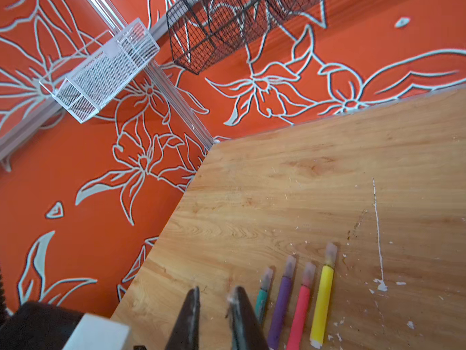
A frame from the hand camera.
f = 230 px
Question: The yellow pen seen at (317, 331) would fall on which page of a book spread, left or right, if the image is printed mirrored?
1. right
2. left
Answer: 2.

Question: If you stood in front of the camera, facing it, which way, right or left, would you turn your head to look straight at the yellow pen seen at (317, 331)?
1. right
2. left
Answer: 2.

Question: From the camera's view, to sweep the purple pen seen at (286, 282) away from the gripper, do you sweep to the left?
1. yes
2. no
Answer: 2.

